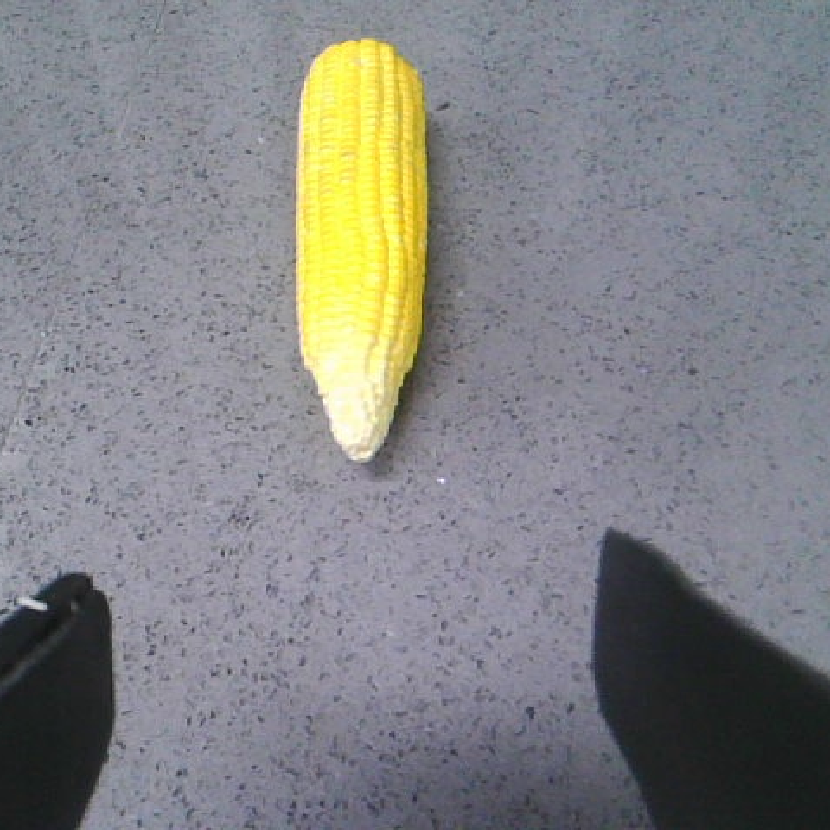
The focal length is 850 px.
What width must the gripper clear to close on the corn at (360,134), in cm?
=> 4.4
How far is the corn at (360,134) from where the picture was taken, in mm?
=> 312
